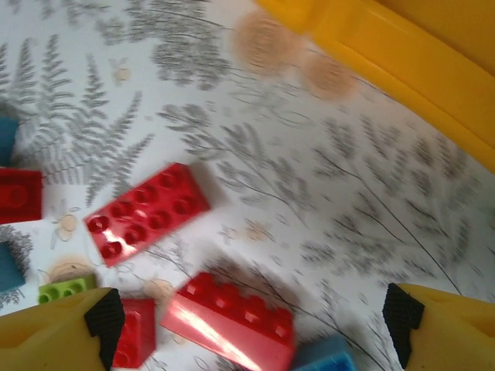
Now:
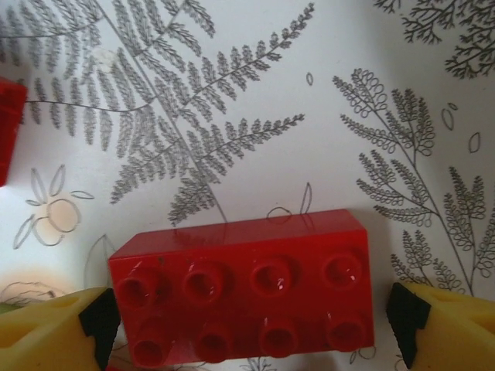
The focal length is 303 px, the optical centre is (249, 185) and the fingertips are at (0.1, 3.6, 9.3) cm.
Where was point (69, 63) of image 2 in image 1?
[55, 154]
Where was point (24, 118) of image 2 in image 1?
[43, 185]
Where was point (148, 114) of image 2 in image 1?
[91, 161]
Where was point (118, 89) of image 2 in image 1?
[77, 156]
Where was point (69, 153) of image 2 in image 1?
[64, 192]
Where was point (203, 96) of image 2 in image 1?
[110, 144]
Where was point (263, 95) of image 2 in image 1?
[134, 132]
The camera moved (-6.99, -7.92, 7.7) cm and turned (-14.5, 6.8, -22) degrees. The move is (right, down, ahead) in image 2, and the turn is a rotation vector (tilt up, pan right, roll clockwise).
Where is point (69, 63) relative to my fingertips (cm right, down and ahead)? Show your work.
Same point in image 1: (55, 154)
Lens distortion: small
Without the rotation = (55, 154) rotated by (14.5, -6.8, 22) degrees = (25, -27)
Shift in y = -27 - 63 = -90 px
Pixels from centre = -27 - 185 = -212 px
Depth = (focal length · move down - pixels from centre · move ahead) / shift = (303 · (-7.92) - (-212) · 7.7) / (-90) = (-2399.76 - (-1632.4)) / (-90) = -767.36 / (-90) = 8.5 cm
Right of the camera = (x - centre x) · depth / focal length = (69 - 249) · 8.5 / 303 = -5.0 cm
Down from the camera = (y - centre y) · depth / focal length = (63 - 185) · 8.5 / 303 = -3.4 cm
From the fingertips = (right, down, depth) - fingertips = (-5.0, -3.4, 8.5) - (0.1, 3.6, 9.3) = (-5.1, -7.0, -0.8) cm
Would closing now pinch that exact spot? no
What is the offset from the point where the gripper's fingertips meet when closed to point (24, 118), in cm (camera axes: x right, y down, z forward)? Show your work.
Same point in image 1: (43, 185)
Lens distortion: small
Without the rotation = (43, 185) rotated by (14.5, -6.8, 22) degrees = (3, 4)
Shift in y = 4 - 118 = -114 px
Pixels from centre = 4 - 185 = -181 px
Depth = (focal length · move down - pixels from centre · move ahead) / shift = (303 · (-7.92) - (-181) · 7.7) / (-114) = (-2399.76 - (-1393.7)) / (-114) = -1006.06 / (-114) = 8.8 cm
Right of the camera = (x - centre x) · depth / focal length = (24 - 249) · 8.8 / 303 = -6.5 cm
Down from the camera = (y - centre y) · depth / focal length = (118 - 185) · 8.8 / 303 = -1.9 cm
From the fingertips = (right, down, depth) - fingertips = (-6.5, -1.9, 8.8) - (0.1, 3.6, 9.3) = (-6.6, -5.5, -0.5) cm
Would closing now pinch that exact spot? no
